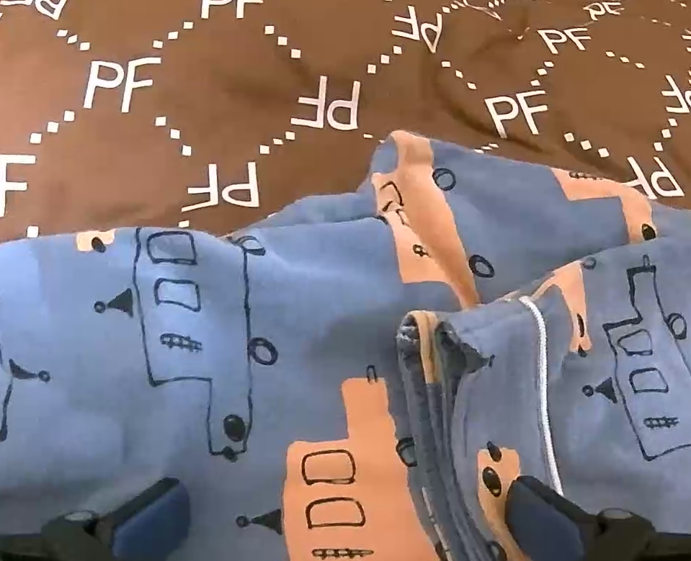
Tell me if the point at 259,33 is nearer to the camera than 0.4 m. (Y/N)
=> Y.
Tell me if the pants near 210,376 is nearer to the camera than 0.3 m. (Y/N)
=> Y.
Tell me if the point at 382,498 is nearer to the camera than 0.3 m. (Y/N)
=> Y.
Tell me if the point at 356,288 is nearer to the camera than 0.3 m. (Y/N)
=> Y.
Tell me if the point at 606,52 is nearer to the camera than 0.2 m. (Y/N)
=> N.
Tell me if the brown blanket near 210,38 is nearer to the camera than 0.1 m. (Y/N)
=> N.
